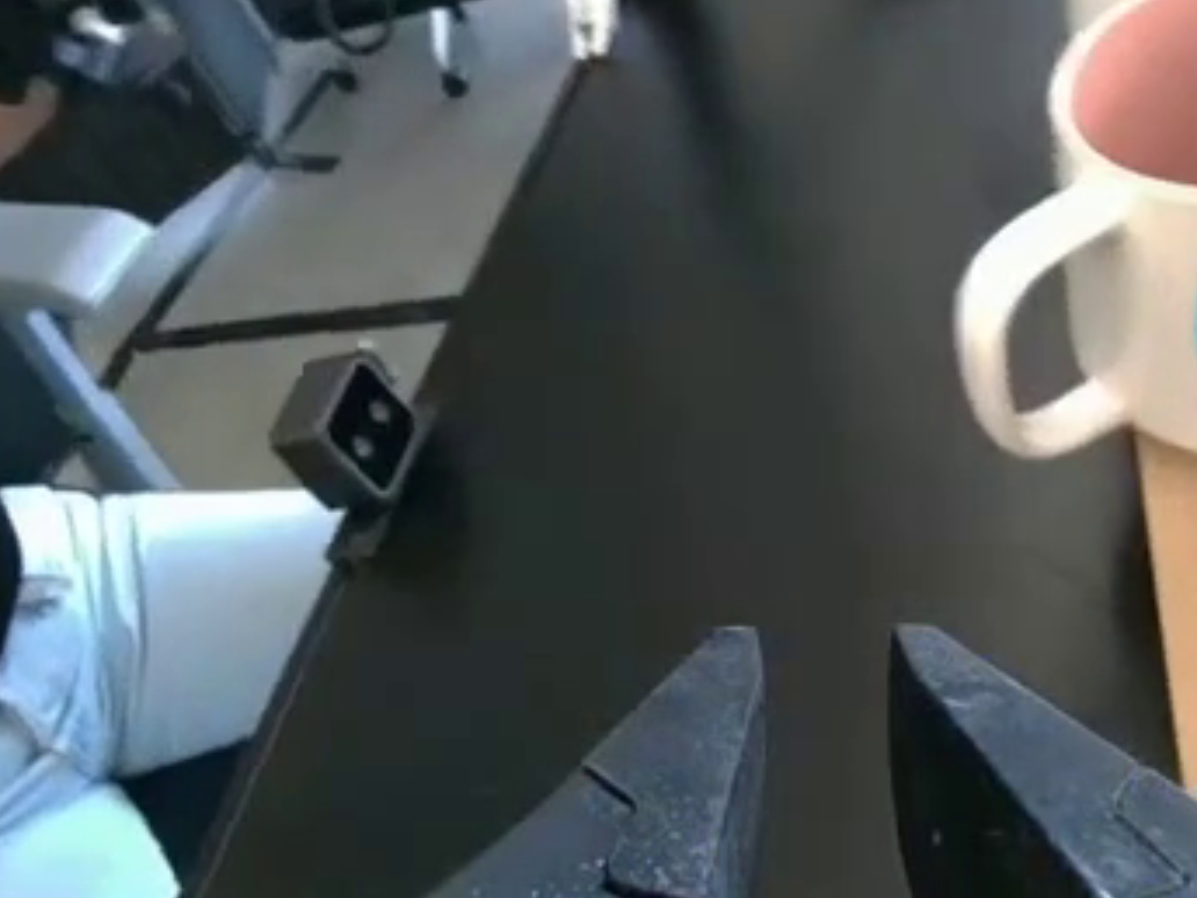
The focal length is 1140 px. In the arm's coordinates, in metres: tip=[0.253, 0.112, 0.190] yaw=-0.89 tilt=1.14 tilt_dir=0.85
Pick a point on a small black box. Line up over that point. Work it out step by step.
Small black box: at (360, 422)
Where the gripper would land: below the picture
Offset right in the picture ≈ -0.218 m
Offset up in the picture ≈ 0.259 m
Picture right, in the arm's axes = (cos(yaw), sin(yaw)) = (cos(-0.89), sin(-0.89)) = (0.629, -0.777)
Picture up, in the arm's axes = (-sin(yaw), cos(yaw)) = (0.777, 0.629)
Move = offset right × picture right + offset up × picture up = -0.218 × (0.629, -0.777) + 0.259 × (0.777, 0.629) = (0.064, 0.332) m
New position = tip + move = (0.253, 0.112) + (0.064, 0.332) = (0.317, 0.444) m
Distance to move = √(0.064² + 0.332²) = 0.338 m
Lined up to begin with (within 0.02 m)? 0.338 ≥ 0.02, so no
